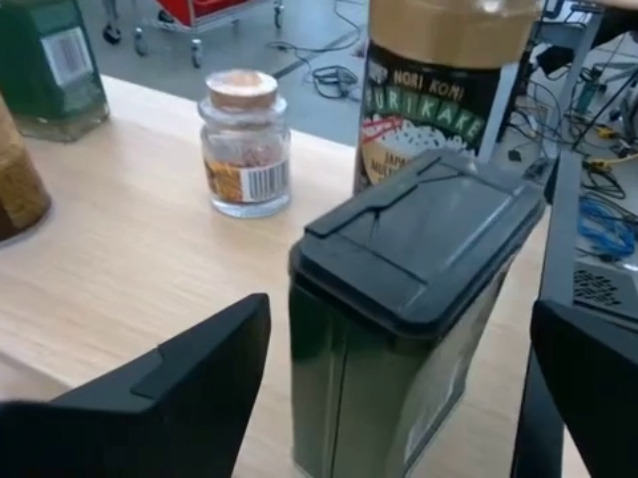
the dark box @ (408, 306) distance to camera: 2.6 inches.
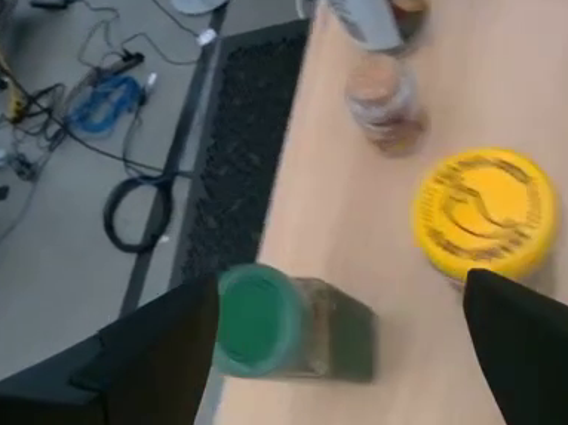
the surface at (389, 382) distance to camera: 10.2 inches.
